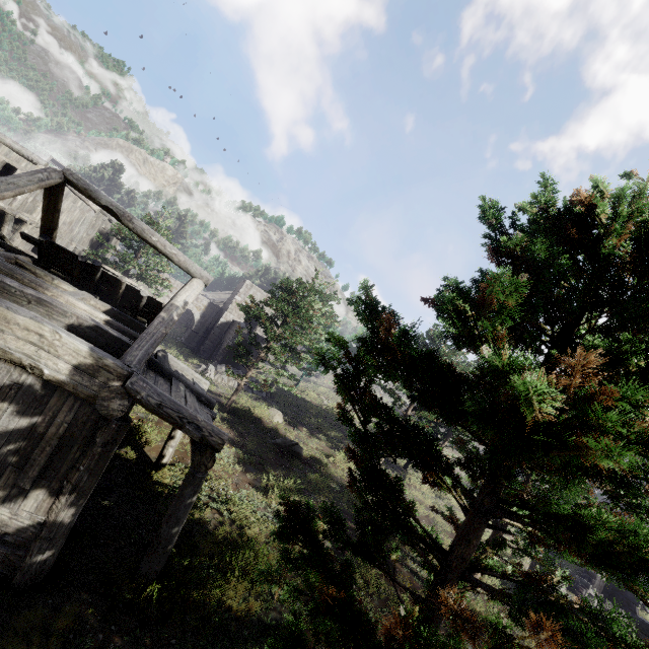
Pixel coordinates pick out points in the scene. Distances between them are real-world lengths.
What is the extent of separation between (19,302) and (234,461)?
9881 mm

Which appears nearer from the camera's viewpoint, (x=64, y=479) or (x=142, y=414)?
(x=64, y=479)

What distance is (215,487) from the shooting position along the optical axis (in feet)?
37.4

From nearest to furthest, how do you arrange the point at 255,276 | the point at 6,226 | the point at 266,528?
1. the point at 266,528
2. the point at 6,226
3. the point at 255,276

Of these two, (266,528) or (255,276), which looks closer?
(266,528)

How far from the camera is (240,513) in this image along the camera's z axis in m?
10.5

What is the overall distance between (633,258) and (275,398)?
2651 cm

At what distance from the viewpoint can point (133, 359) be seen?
6.73 metres

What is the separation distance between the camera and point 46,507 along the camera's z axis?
591 cm

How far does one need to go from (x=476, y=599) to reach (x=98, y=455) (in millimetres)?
15369

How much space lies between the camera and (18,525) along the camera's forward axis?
5.72 meters

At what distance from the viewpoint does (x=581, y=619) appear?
13.6 ft

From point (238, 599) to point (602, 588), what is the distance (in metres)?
26.8

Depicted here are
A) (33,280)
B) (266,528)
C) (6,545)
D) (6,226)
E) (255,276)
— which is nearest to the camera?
(6,545)

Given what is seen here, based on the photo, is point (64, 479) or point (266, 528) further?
point (266, 528)

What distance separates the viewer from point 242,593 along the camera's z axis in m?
7.60

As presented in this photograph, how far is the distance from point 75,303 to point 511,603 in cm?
1166

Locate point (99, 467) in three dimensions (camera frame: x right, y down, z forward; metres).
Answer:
(-4.29, 2.74, 6.19)

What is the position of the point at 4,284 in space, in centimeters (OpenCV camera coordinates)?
(-707, -89, 718)

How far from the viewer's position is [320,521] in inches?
225

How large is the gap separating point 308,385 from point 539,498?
39434 mm

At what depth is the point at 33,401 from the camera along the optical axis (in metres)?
5.78

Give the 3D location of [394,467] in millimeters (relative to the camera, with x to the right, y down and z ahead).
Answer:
(5596, 11393, 25766)
